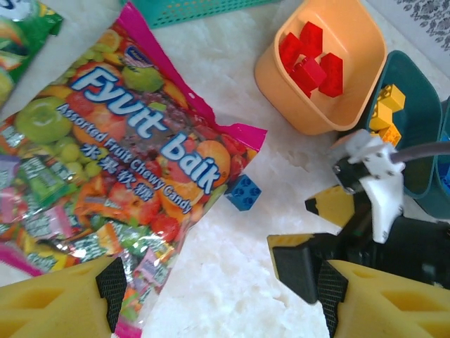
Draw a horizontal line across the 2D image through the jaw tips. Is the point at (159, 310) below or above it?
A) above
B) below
B) below
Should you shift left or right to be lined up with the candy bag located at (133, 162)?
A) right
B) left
B) left
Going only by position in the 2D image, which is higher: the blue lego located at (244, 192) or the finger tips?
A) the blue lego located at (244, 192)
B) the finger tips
A) the blue lego located at (244, 192)
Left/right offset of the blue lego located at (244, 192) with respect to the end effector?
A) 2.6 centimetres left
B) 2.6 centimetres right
B) 2.6 centimetres right
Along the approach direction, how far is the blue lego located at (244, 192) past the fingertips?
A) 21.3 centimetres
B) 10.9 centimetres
A) 21.3 centimetres
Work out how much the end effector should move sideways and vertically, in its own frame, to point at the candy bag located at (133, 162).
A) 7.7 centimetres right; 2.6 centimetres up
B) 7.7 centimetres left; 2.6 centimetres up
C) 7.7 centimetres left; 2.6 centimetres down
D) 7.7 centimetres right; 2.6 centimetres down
C) 7.7 centimetres left; 2.6 centimetres down
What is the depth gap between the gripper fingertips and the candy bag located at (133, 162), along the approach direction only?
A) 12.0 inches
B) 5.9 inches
B) 5.9 inches
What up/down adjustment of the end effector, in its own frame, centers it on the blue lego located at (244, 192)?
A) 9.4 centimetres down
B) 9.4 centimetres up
A) 9.4 centimetres down
